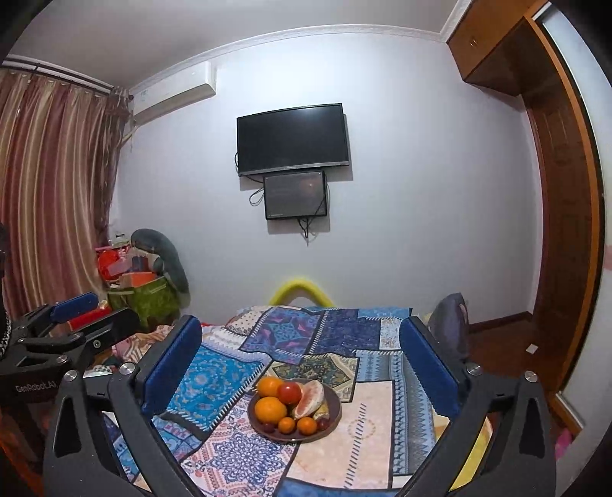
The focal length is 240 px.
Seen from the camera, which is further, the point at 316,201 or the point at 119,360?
the point at 316,201

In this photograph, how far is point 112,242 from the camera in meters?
1.63

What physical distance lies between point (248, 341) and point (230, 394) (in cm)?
24.0

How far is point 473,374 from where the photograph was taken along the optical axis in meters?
0.06

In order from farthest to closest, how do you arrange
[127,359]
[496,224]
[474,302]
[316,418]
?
[474,302], [496,224], [127,359], [316,418]

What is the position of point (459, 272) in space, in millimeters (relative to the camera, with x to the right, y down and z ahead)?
(1160, 139, 1429)

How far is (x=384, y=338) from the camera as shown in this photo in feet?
2.17

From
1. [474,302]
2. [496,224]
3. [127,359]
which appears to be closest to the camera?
[127,359]

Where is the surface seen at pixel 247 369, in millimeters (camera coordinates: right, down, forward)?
(-137, 309, 568)

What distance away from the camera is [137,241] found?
159.7 centimetres

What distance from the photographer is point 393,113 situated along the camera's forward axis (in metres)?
1.33

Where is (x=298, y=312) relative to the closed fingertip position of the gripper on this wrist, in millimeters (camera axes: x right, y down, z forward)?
(-4, 188, 742)

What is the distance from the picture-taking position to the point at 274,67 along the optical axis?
1.39 metres

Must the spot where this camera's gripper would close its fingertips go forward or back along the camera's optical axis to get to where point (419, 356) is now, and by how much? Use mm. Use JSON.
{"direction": "back", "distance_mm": 34}

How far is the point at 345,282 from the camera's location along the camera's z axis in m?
1.57

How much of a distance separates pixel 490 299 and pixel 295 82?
7.359 feet

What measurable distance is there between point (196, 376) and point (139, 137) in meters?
2.18

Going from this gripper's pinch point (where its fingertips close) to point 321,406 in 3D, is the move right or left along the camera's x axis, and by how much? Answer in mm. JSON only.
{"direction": "right", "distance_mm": 43}

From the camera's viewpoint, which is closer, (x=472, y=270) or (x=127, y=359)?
(x=127, y=359)

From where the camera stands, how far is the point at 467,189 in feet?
4.36

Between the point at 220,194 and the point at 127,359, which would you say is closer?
the point at 127,359

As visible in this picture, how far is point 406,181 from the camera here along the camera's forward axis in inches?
55.10

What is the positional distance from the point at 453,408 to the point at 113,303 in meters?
1.97

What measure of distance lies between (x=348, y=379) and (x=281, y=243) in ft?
3.79

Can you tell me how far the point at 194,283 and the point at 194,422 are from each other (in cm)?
150.2

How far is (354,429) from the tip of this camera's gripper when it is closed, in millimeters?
398

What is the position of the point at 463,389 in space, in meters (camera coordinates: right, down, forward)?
(0.061, 0.051, 0.061)
